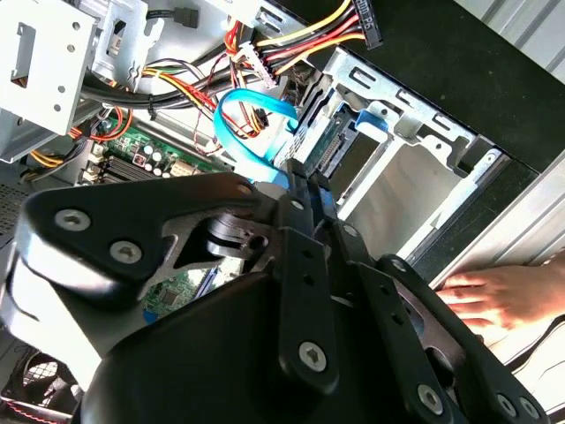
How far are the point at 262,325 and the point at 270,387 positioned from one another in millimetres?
15

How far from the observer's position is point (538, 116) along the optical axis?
6.21 inches

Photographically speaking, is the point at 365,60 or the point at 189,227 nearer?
the point at 189,227

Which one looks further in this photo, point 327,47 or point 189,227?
point 327,47

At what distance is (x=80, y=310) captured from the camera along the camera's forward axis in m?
0.07

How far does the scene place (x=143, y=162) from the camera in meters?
0.33

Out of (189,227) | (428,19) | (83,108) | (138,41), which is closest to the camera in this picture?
(189,227)

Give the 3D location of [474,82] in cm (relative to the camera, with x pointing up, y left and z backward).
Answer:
(5.5, -8.4, -15.0)

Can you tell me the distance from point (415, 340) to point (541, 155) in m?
0.14

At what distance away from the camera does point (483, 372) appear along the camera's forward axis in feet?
0.28

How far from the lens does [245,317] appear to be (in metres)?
0.08

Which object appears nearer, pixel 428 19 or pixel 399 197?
pixel 428 19

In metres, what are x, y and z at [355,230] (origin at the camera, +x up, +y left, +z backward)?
(-0.008, -0.028, -0.130)

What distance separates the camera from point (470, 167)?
0.17m

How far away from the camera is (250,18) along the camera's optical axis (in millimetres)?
143

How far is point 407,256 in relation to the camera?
206mm

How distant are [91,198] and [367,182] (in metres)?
0.15

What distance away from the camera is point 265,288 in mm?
87

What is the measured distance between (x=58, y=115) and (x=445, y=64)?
0.590ft

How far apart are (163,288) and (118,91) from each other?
247 millimetres

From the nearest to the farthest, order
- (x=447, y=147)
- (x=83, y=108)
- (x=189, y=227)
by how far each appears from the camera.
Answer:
1. (x=189, y=227)
2. (x=447, y=147)
3. (x=83, y=108)

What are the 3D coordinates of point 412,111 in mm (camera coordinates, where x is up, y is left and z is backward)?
(46, -62, -163)

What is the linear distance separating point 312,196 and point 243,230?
0.155 feet
